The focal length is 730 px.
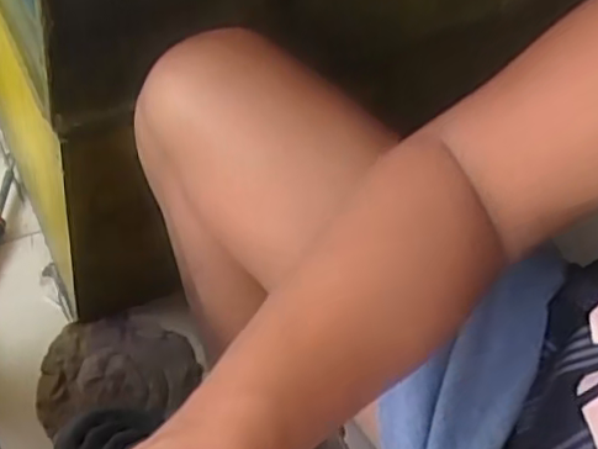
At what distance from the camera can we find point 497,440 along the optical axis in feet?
1.45

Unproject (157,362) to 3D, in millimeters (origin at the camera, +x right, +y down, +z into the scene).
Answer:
(-165, 160, 832)

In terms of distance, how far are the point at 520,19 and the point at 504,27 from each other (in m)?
0.01

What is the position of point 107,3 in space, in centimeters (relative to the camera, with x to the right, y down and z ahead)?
(-13.3, -15.2, 49.9)

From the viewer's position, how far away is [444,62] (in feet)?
2.46

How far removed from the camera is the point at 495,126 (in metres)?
0.36

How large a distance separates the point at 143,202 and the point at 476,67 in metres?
0.34

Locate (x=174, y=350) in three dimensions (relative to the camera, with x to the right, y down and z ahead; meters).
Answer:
(-0.148, 0.149, 0.849)

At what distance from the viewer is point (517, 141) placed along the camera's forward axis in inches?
13.80

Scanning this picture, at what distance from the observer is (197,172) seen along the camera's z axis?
1.524ft

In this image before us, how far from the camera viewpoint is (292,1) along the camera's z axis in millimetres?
596

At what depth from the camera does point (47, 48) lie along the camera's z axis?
510 millimetres

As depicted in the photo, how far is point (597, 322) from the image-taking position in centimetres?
34.4

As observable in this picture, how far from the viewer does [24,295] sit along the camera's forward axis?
2.773 ft

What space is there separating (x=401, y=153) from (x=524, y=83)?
5.7 cm

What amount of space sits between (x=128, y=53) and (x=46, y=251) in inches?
16.85

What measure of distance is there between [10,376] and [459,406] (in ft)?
1.74
